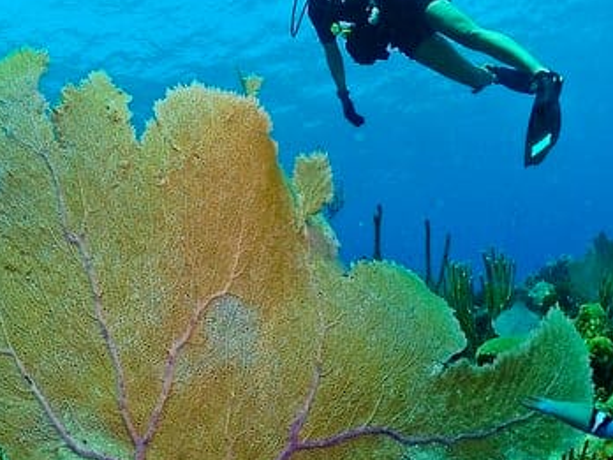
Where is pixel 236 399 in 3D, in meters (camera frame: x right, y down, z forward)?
(-0.25, 0.61, 2.69)

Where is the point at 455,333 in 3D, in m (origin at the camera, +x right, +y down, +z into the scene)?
(0.55, 0.39, 2.90)

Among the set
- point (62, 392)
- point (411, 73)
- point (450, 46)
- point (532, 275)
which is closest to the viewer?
point (62, 392)

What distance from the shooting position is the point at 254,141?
2.77 m

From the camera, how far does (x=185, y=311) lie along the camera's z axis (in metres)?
2.67

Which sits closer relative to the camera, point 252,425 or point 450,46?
point 252,425

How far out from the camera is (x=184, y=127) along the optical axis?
274 cm

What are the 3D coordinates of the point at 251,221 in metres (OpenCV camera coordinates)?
(-0.20, -0.03, 2.75)

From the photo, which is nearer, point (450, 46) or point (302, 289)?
point (302, 289)

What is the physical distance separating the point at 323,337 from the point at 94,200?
3.23 feet

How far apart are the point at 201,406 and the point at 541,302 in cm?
763

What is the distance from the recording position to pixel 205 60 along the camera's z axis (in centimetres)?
4522

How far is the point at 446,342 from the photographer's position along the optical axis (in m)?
2.89

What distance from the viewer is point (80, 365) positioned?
265 centimetres

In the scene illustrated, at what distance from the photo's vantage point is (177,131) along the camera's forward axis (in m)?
2.74

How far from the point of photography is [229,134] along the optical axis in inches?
108

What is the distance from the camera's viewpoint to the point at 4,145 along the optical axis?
277 cm

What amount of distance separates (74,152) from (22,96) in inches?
12.4

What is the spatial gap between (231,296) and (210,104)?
2.30ft

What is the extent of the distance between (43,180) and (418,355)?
5.07 ft

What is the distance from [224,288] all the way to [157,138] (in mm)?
604

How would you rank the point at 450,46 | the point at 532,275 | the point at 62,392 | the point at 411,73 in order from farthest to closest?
the point at 411,73 > the point at 532,275 > the point at 450,46 > the point at 62,392

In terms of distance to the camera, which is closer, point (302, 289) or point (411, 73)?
point (302, 289)
